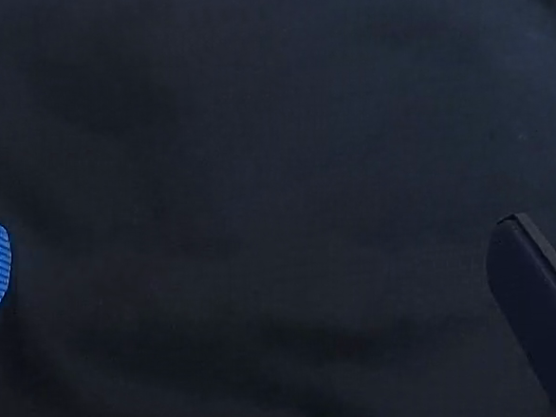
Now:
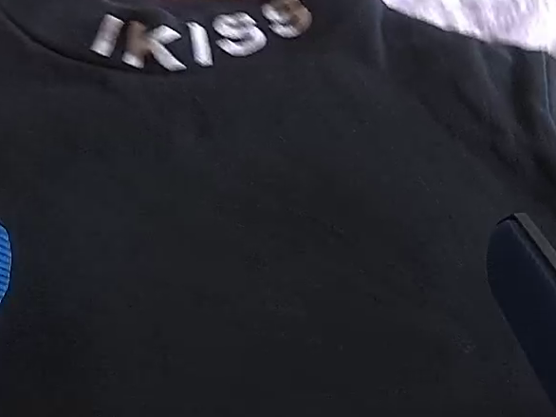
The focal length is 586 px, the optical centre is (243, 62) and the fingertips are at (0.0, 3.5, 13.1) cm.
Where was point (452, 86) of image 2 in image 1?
out of view
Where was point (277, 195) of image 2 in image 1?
out of view
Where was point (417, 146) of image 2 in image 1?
out of view
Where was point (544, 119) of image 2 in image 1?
out of view
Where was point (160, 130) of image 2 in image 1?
out of view
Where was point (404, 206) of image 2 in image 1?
[455, 16]
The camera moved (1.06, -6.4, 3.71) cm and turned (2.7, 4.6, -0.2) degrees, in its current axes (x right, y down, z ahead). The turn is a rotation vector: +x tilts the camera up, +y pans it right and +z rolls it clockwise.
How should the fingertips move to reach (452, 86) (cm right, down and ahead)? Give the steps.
Same point in image 1: out of view, so can't triangulate
Depth ≈ 25.2 cm
Right of the camera ≈ 9.4 cm
Down from the camera ≈ 1.1 cm
From the fingertips = (right, down, depth) - fingertips = (9.4, 1.1, 25.2) - (0.0, 3.5, 13.1) = (9.4, -2.4, 12.1) cm
Between the fingers? no
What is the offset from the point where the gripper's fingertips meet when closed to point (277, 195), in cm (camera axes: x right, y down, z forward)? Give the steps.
Same point in image 1: out of view, so can't triangulate
Depth ≈ 21.0 cm
Right of the camera = (x - centre x) × depth / focal length = (277 - 243) × 21.0 / 586 = 1.2 cm
Down from the camera = (y - centre y) × depth / focal length = (195 - 62) × 21.0 / 586 = 4.8 cm
From the fingertips = (right, down, depth) - fingertips = (1.2, 4.8, 21.0) - (0.0, 3.5, 13.1) = (1.2, 1.3, 7.9) cm
Between the fingers? no
